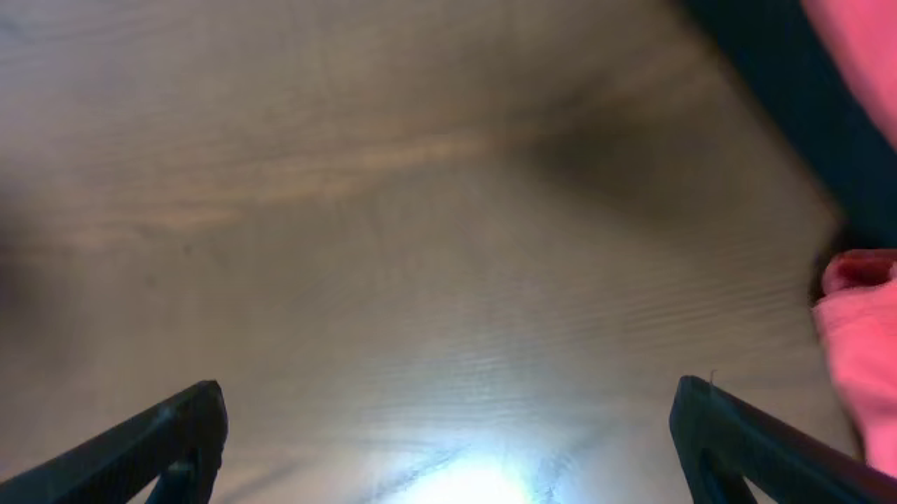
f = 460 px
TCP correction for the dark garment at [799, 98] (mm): 200 right, 43 up
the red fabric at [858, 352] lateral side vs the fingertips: right
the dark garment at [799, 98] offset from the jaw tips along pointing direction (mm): 198
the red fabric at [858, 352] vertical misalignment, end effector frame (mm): 70 down
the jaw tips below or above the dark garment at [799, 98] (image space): below
